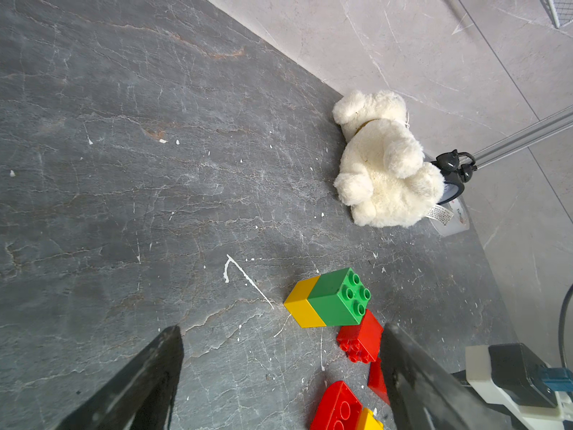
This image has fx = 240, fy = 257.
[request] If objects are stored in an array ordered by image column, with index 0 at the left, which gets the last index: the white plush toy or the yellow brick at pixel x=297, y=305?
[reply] the white plush toy
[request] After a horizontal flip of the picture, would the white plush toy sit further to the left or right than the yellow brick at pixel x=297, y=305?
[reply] left
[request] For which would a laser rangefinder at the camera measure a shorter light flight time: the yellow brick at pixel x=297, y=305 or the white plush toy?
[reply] the yellow brick
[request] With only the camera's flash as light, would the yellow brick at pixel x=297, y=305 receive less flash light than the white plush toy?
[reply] no
